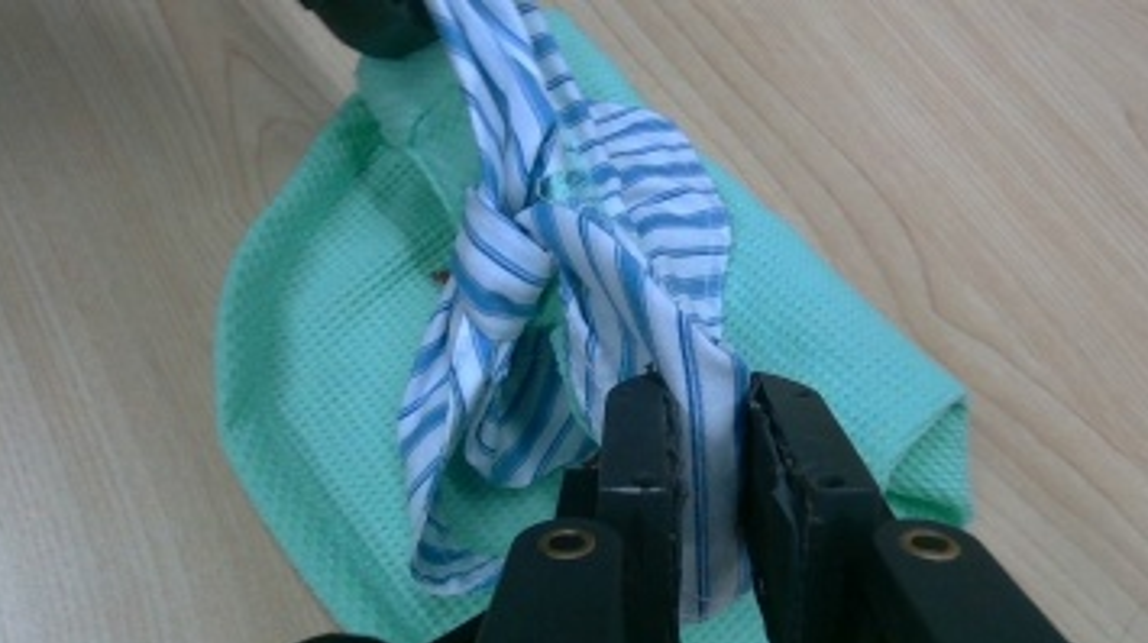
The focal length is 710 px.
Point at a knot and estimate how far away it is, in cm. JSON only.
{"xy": [506, 266], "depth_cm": 9.7}
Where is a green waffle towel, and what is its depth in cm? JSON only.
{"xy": [334, 289], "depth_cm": 17.1}
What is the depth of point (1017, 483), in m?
0.174
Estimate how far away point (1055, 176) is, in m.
0.215
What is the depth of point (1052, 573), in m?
0.166
